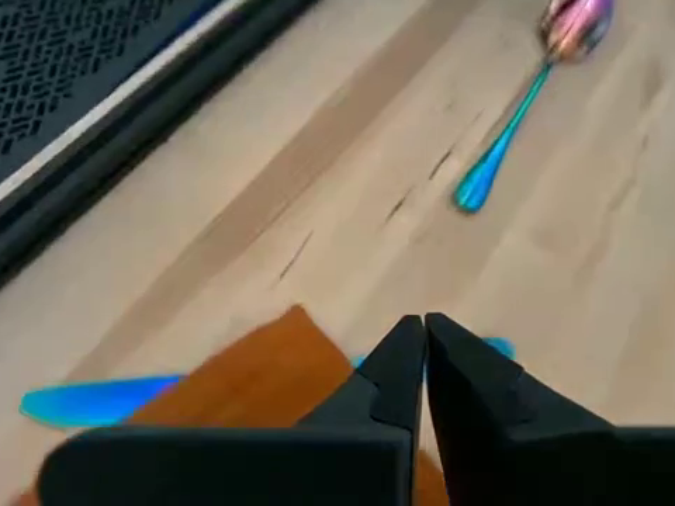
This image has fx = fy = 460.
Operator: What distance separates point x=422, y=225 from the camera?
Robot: approximately 25.0 cm
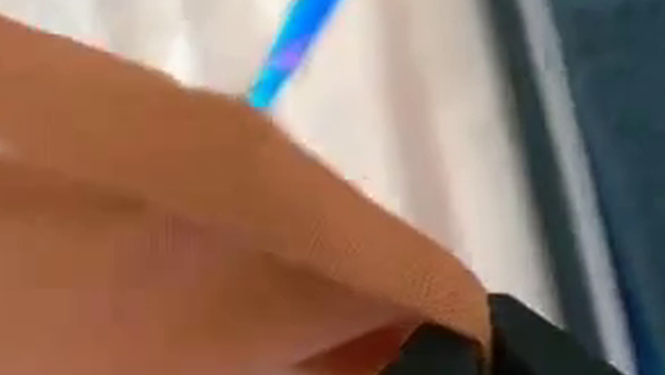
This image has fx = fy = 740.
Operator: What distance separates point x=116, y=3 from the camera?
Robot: approximately 39.7 cm
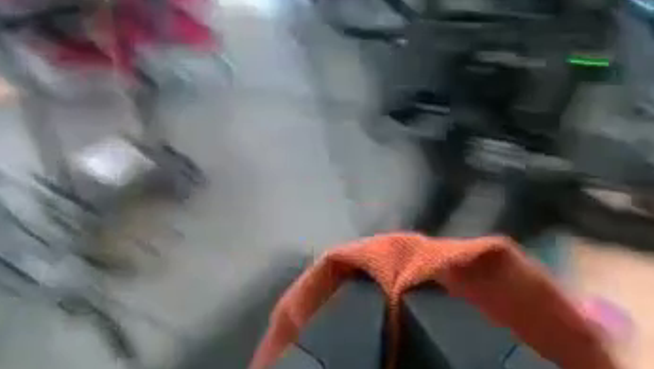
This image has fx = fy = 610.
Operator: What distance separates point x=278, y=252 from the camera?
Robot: approximately 226.5 cm
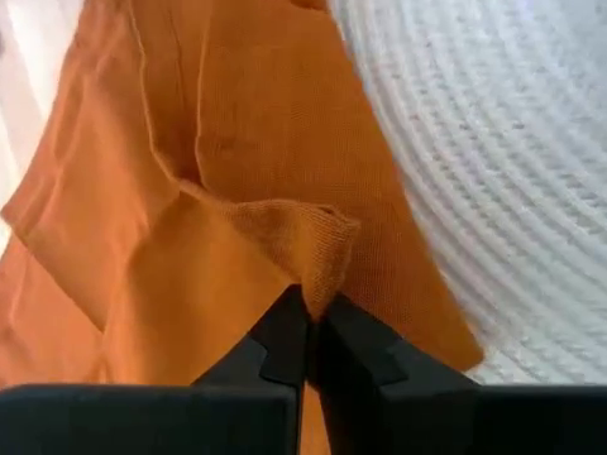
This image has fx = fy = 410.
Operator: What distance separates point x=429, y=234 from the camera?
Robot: approximately 12.5 cm
